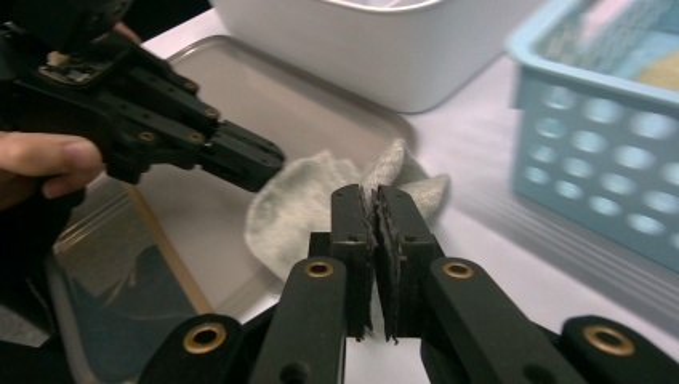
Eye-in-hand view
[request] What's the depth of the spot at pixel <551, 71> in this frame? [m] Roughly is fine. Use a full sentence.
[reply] From where the picture was taken, the spot at pixel <551, 71> is about 0.12 m away.
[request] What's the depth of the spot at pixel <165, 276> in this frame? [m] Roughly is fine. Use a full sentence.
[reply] From where the picture was taken, the spot at pixel <165, 276> is about 0.20 m away.
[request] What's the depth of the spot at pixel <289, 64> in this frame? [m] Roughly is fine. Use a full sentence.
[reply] From where the picture was taken, the spot at pixel <289, 64> is about 0.32 m away.
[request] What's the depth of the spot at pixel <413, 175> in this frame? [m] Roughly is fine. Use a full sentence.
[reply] From where the picture was taken, the spot at pixel <413, 175> is about 0.17 m away.
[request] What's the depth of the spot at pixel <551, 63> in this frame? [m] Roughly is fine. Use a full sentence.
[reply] From where the picture was taken, the spot at pixel <551, 63> is about 0.12 m away.
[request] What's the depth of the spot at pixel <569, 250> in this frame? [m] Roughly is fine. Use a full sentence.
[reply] From where the picture was taken, the spot at pixel <569, 250> is about 0.16 m away.
